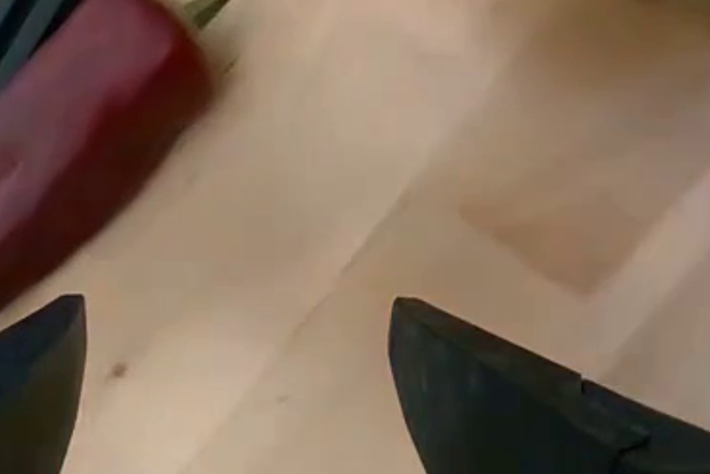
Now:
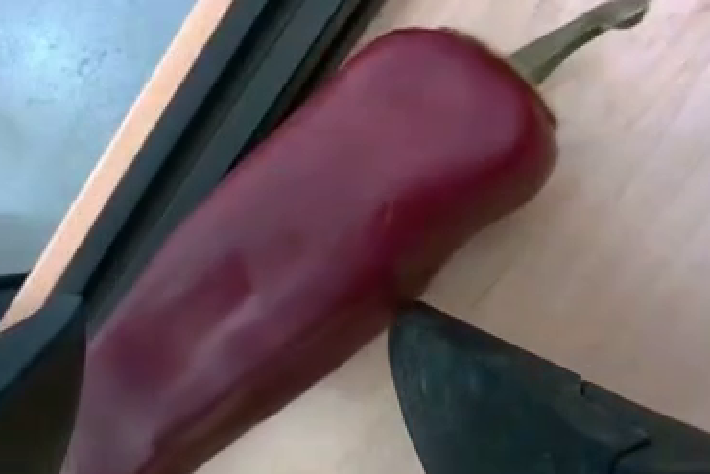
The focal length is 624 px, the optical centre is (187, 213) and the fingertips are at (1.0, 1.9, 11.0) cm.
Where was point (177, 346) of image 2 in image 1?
out of view
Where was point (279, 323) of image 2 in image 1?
[35, 190]
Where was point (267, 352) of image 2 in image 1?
[25, 207]
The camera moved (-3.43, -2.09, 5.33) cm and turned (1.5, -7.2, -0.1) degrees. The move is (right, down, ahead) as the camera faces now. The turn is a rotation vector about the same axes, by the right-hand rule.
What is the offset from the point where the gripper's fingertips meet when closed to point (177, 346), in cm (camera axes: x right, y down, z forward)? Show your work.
Same point in image 1: out of view, so can't triangulate
Depth by eye ≈ 11.4 cm
Right of the camera = (x - centre x) * depth / focal length = (177 - 187) * 11.4 / 624 = -0.2 cm
Down from the camera = (y - centre y) * depth / focal length = (346 - 213) * 11.4 / 624 = 2.4 cm
Offset = (right, down, depth) - fingertips = (-0.2, 2.4, 11.4) - (1.0, 1.9, 11.0) = (-1.2, 0.5, 0.4) cm
Would closing now pinch that exact spot? yes
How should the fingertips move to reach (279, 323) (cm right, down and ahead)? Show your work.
Same point in image 1: (35, 190)
Lens distortion: small
With the camera's turn undone = (35, 190) rotated by (-1.5, 7.2, 0.1) degrees = (116, 207)
Parallax in x = 116 - 279 = -163 px
Pixels from centre = 116 - 187 = -71 px
Depth = (focal length * move right - pixels from centre * move ahead) / parallax = (624 * (-3.43) - (-71) * 5.33) / (-163) = (-2140.32 - (-378.43)) / (-163) = -1761.89 / (-163) = 10.8 cm
Right of the camera = (x - centre x) * depth / focal length = (279 - 187) * 10.8 / 624 = 1.6 cm
Down from the camera = (y - centre y) * depth / focal length = (323 - 213) * 10.8 / 624 = 1.9 cm
Offset = (right, down, depth) - fingertips = (1.6, 1.9, 10.8) - (1.0, 1.9, 11.0) = (0.6, 0.0, -0.2) cm
Would closing now pinch that exact spot? yes
